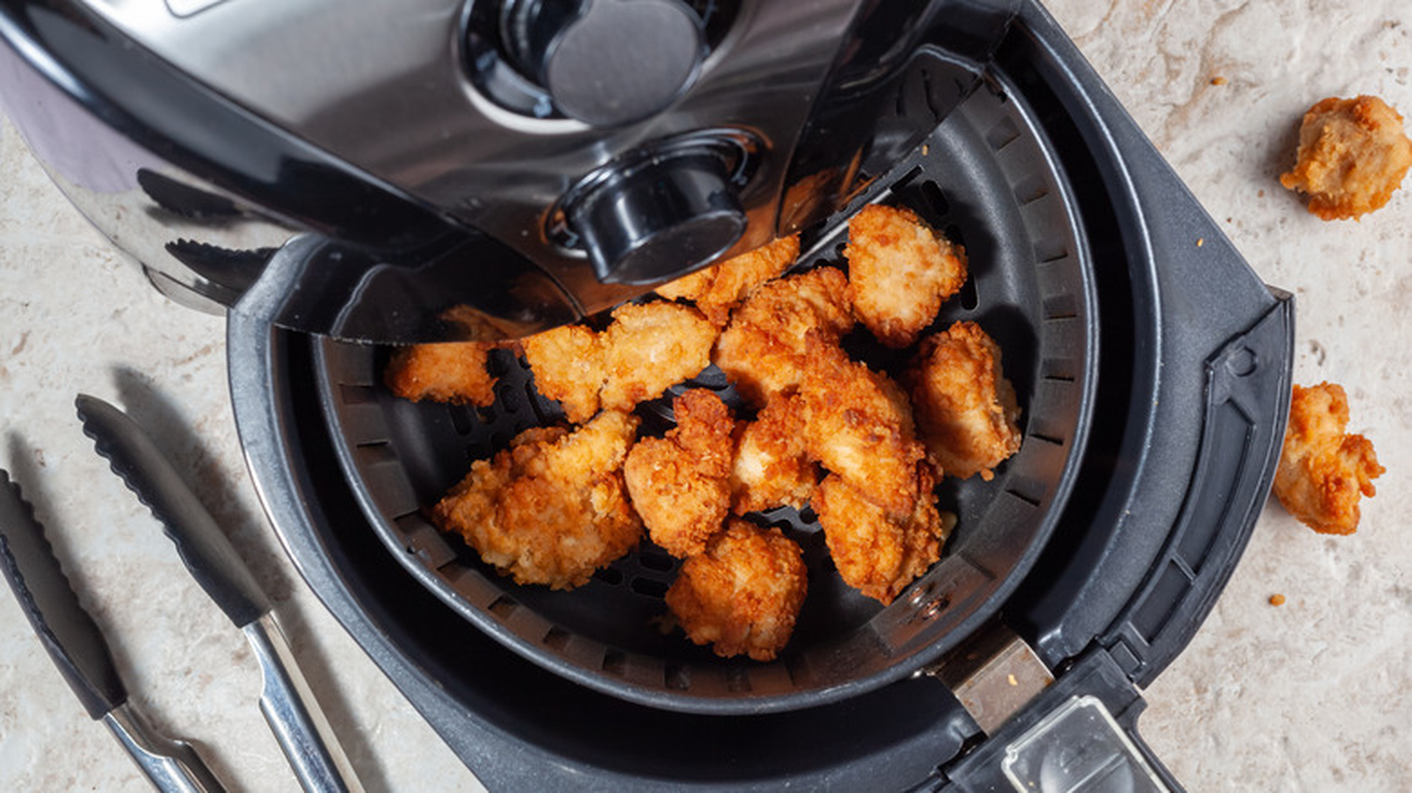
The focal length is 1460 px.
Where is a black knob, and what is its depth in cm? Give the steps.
Location: (656, 218)
Edges: (578, 236), (735, 198)
Span in the image = √((735 − 578)² + (236 − 198)²) = 162 px
True span ≈ 3.7 cm
Distance = focal length × true span ÷ span in the image = 1460 × 3.7 ÷ 162 = 33.3 cm
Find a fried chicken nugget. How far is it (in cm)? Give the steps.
Location: (549, 504)
Edges: (442, 529), (621, 473)
Span in the image = √((621 − 442)² + (529 − 473)²) = 188 px
True span ≈ 6.1 cm
Distance = focal length × true span ÷ span in the image = 1460 × 6.1 ÷ 188 = 47.4 cm
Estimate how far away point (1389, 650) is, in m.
0.551
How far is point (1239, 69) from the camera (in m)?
0.538
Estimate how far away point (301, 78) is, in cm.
31.1
